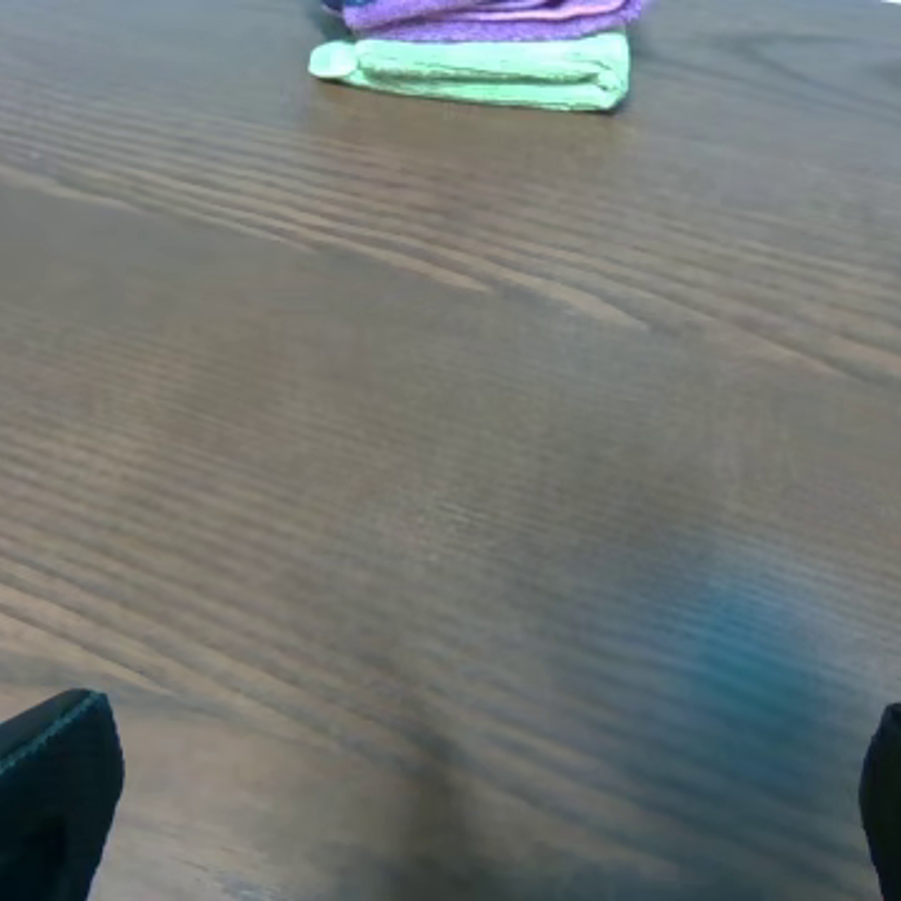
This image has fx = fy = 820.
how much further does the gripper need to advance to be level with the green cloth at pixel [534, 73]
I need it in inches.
14.2 inches
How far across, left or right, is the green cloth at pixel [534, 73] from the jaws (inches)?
0.9 inches to the right
